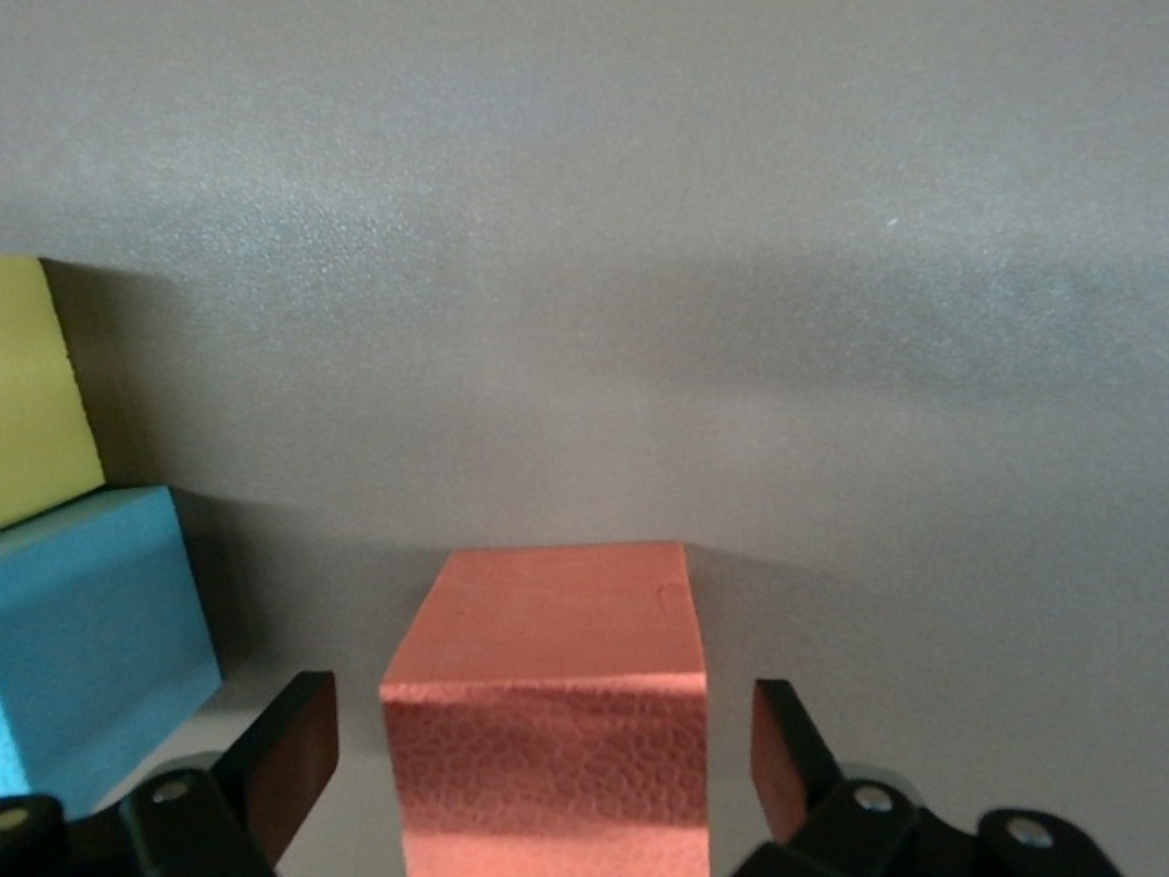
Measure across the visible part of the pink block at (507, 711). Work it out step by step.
Actual size ≈ 5.7 cm
Endpoints: (384, 713), (704, 709)
Size in pixels = √((704 - 384)² + (713 - 709)²) = 320 px
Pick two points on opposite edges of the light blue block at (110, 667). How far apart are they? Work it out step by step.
Actual size ≈ 6.9 cm
Endpoints: (110, 492), (110, 788)
Size in pixels = 788 - 492 = 296 px
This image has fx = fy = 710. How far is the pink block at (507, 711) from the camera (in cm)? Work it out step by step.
Depth = focal length · actual size / size in pixels = 710 · 5.7 / 320 = 12.6 cm
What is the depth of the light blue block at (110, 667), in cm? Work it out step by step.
Depth = focal length · actual size / size in pixels = 710 · 6.9 / 296 = 16.6 cm
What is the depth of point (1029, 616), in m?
0.181
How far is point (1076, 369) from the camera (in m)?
0.166
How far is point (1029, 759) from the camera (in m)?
0.191
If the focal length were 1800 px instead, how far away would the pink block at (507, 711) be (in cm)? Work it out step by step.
Depth = focal length · actual size / size in pixels = 1800 · 5.7 / 320 = 32.1 cm
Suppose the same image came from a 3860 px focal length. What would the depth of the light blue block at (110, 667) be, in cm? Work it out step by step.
Depth = focal length · actual size / size in pixels = 3860 · 6.9 / 296 = 90.0 cm
